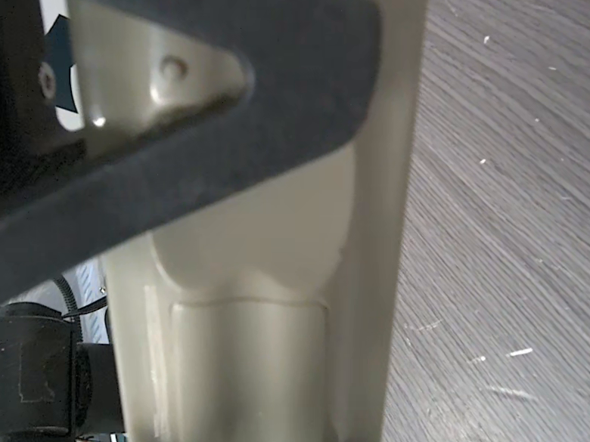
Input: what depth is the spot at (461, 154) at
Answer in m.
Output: approximately 0.259 metres
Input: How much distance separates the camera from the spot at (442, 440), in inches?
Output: approximately 9.6 inches
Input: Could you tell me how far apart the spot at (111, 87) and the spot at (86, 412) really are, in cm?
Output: approximately 34.5 centimetres
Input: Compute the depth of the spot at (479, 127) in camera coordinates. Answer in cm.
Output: approximately 25.5 centimetres
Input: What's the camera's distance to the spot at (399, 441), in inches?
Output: approximately 10.2 inches
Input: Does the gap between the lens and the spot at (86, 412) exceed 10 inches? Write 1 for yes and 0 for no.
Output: 1
